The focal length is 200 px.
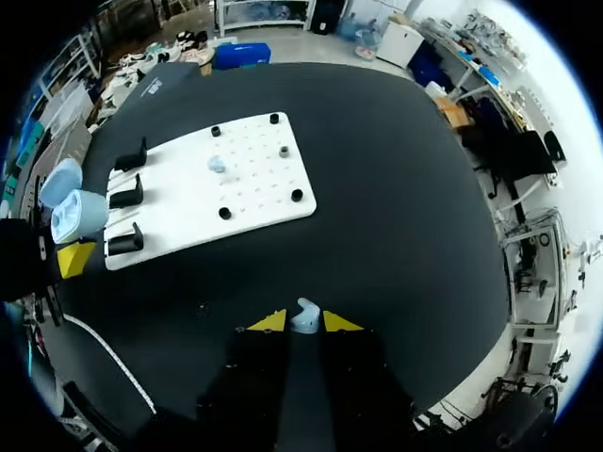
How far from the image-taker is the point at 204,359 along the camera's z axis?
17.5 cm

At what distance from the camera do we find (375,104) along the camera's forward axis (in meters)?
0.289

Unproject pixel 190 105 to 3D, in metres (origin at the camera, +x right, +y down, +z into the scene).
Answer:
(-0.192, -0.219, 0.238)

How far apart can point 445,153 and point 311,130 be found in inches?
10.46

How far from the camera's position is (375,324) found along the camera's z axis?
8.25 inches

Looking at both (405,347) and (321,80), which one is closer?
(405,347)

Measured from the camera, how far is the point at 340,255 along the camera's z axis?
0.221 meters

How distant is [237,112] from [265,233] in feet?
0.636

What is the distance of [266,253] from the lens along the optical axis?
0.687 feet

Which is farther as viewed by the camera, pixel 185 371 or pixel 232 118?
pixel 232 118

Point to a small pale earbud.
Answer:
(306, 314)

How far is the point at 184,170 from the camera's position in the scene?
207mm

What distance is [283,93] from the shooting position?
0.864ft

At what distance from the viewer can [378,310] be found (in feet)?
0.701

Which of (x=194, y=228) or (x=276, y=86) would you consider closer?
(x=194, y=228)

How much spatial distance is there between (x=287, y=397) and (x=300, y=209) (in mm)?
225

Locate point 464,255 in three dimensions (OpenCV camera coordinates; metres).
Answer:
(0.260, 0.032, 0.250)

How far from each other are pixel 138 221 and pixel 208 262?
0.115 m
